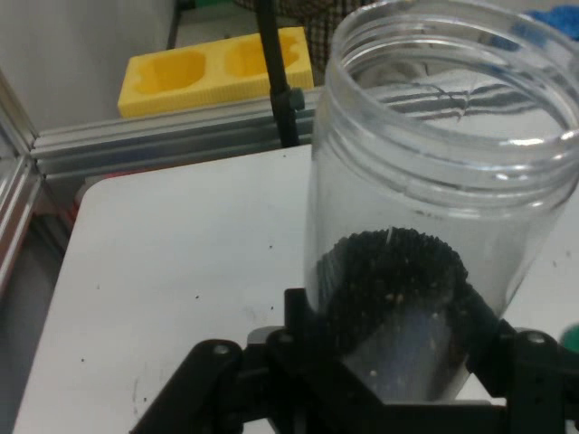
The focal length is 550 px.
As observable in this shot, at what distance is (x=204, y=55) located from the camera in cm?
90.1

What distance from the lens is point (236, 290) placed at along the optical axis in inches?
20.53

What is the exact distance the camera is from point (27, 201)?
80.5cm

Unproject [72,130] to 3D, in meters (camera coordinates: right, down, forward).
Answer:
(-0.330, -0.132, 0.840)

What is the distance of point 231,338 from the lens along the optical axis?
1.589ft

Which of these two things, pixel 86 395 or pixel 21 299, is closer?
pixel 86 395

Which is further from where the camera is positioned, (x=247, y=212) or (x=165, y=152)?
(x=165, y=152)

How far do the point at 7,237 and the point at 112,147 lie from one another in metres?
0.191

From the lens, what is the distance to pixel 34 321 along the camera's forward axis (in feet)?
2.967

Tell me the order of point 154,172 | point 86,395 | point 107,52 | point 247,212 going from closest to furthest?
point 86,395 → point 247,212 → point 154,172 → point 107,52

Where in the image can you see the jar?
(433, 227)

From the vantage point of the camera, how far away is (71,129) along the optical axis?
84.3cm

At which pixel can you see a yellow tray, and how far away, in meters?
(213, 68), 0.869 meters

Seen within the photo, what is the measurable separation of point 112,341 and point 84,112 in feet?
2.629

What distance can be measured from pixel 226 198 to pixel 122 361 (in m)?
0.212

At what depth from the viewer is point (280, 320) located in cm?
48.8

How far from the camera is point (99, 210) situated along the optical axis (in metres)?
0.642

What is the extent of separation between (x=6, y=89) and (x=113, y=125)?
0.493ft

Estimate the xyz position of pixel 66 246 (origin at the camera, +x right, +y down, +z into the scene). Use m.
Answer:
(-0.391, 0.052, 0.968)
